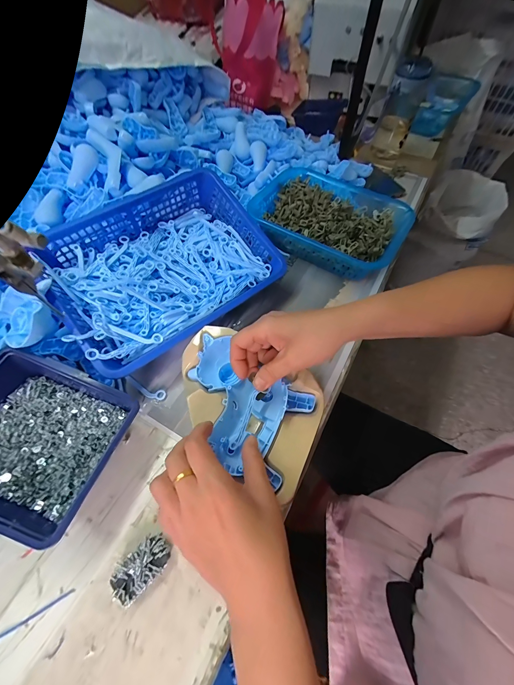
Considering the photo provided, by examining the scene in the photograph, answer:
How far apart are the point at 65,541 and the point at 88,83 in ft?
2.281

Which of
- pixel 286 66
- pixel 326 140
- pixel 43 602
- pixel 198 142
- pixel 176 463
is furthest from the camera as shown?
pixel 286 66

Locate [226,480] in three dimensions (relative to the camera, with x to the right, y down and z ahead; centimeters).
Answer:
(-2.4, 10.9, 20.9)

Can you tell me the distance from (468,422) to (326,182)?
108.4 cm

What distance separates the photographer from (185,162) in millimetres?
506

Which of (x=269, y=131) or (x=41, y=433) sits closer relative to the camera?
(x=41, y=433)

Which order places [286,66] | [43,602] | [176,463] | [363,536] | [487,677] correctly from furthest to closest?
1. [286,66]
2. [363,536]
3. [43,602]
4. [176,463]
5. [487,677]

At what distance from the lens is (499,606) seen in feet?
0.468

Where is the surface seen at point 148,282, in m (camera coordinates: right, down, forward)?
(-0.151, -0.083, 0.371)

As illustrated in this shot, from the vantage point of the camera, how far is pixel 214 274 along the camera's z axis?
41.7 centimetres

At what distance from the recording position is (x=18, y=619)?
246 mm

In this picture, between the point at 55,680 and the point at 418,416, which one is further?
the point at 418,416

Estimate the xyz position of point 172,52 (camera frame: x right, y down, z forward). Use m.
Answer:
(-0.161, -0.552, 0.509)

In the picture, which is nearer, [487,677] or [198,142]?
[487,677]

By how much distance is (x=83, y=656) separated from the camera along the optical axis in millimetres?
234

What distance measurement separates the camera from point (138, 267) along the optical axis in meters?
0.376

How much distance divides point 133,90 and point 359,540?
808 mm

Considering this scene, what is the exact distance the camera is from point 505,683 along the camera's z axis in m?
0.129

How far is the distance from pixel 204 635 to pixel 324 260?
483 millimetres

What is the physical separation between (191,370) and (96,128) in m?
0.430

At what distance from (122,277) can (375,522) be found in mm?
463

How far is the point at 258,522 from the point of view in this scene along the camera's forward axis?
19.8 centimetres

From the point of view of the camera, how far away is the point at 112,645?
9.39 inches
